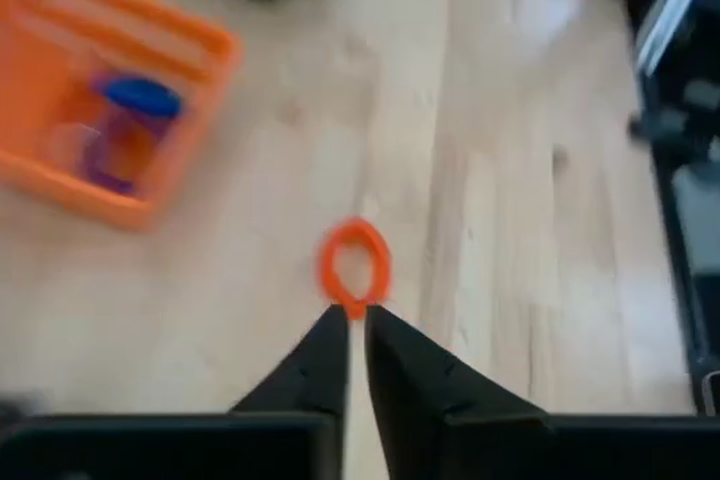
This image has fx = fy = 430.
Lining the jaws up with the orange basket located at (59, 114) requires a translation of 0.16 m to the left and 0.04 m up.
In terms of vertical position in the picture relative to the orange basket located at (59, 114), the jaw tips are further down.
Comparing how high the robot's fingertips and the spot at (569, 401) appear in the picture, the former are higher.
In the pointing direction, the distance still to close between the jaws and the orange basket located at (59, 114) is 0.16 m.
